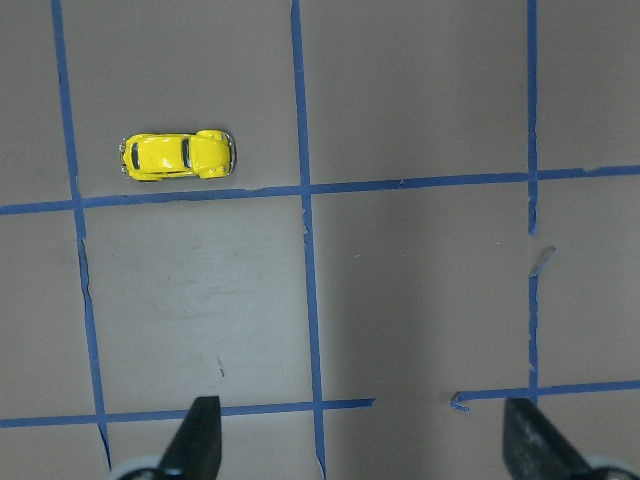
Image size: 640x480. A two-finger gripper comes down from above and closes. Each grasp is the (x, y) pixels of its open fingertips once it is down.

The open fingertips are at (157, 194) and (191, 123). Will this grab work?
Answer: Yes

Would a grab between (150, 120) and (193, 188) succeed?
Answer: Yes

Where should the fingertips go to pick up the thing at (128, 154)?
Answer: [[174, 126], [178, 186]]

